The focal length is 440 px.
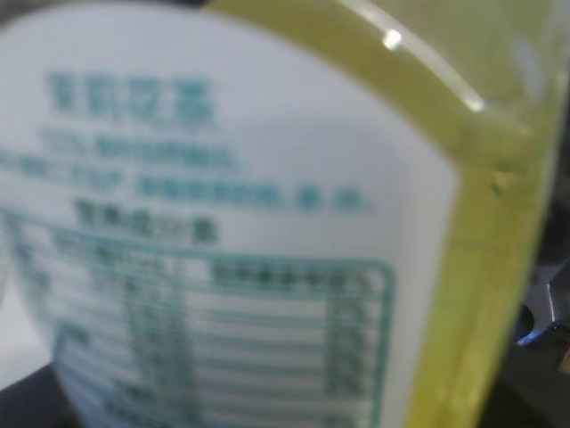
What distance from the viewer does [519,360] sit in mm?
82

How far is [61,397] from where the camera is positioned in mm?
70

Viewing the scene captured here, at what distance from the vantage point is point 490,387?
0.08m

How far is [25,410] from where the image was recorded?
0.215ft

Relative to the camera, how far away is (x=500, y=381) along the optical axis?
75 millimetres
